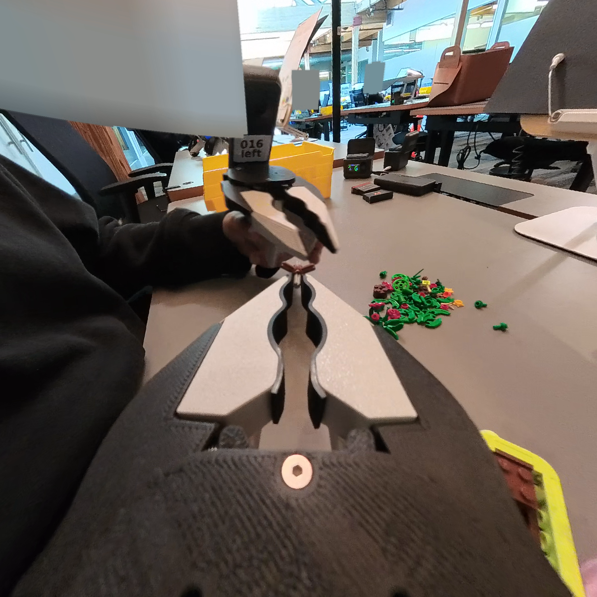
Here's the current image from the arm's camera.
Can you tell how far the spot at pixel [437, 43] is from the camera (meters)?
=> Looking through the camera, the spot at pixel [437, 43] is about 4.756 m away.
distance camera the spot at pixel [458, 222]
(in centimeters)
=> The camera is separated from the spot at pixel [458, 222] by 42.1 cm.
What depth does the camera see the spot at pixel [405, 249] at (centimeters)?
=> The camera is separated from the spot at pixel [405, 249] by 37.1 cm.
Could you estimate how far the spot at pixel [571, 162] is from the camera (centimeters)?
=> Relative to the camera, the spot at pixel [571, 162] sits at a depth of 264.8 cm.
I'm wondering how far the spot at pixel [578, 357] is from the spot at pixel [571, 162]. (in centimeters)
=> The 3D distance between the spot at pixel [571, 162] and the spot at pixel [578, 357] comes to 390.7 cm.
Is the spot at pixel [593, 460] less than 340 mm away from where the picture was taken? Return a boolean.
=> True
